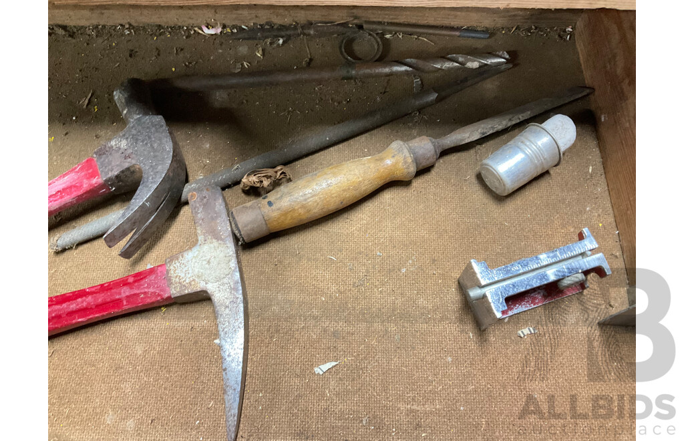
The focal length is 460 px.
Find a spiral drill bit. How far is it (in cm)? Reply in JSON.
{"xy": [333, 71], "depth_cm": 41.0}
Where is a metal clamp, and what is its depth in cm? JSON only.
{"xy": [531, 280], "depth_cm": 31.2}
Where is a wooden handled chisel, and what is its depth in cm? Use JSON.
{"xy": [370, 174], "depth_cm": 34.9}
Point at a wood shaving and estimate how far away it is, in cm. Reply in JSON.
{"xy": [264, 178], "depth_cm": 36.1}
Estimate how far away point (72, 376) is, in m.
0.34
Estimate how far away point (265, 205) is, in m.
0.34
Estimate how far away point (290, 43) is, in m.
0.43
